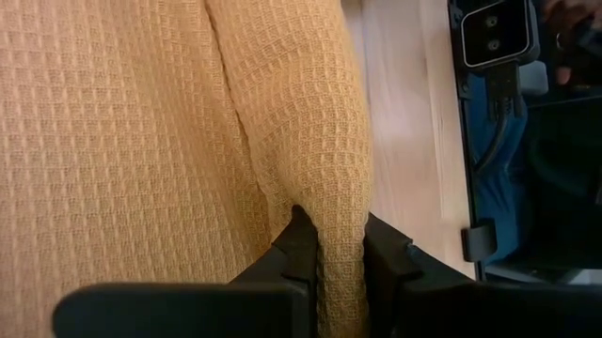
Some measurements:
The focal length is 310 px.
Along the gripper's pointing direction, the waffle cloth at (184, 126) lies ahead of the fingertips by 0.019 meters.
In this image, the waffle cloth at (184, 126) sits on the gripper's left.
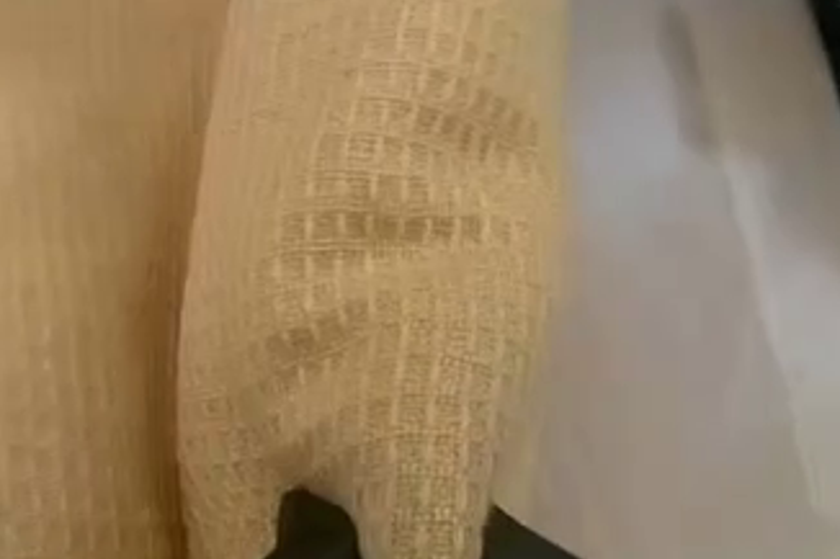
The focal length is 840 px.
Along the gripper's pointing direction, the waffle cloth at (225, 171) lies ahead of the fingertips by 0.022 meters.
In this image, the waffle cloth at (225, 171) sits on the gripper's left.
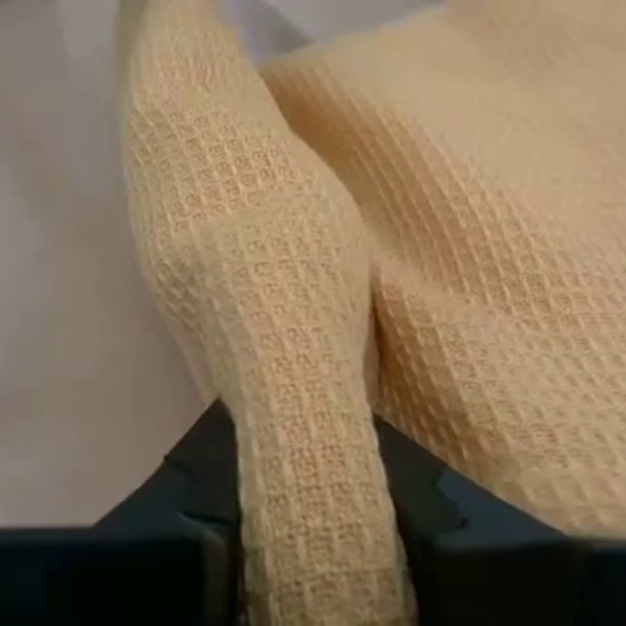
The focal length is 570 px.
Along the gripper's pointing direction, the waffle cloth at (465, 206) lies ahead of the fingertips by 0.036 meters.
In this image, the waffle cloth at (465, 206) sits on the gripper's right.
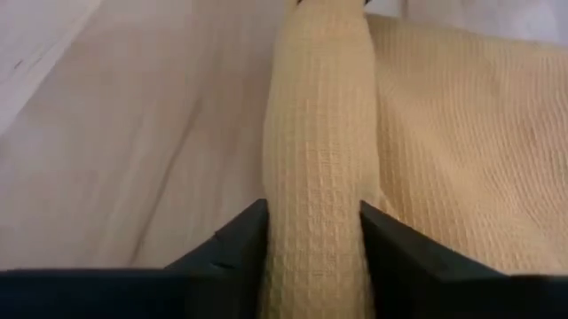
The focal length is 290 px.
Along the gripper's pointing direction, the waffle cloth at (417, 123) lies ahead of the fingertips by 0.058 meters.
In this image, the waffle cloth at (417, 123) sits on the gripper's right.
